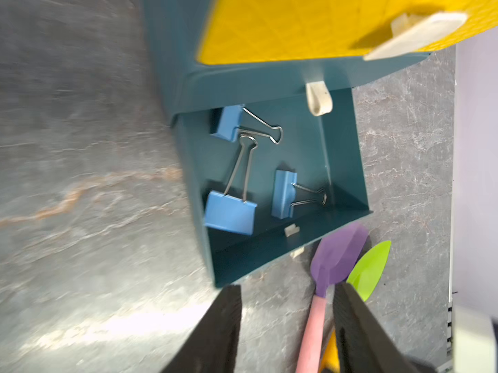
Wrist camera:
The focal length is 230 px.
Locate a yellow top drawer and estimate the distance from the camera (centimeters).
(344,10), 7.4 cm

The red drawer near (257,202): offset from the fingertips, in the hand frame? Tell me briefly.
I can't tell, because I don't see any red drawer.

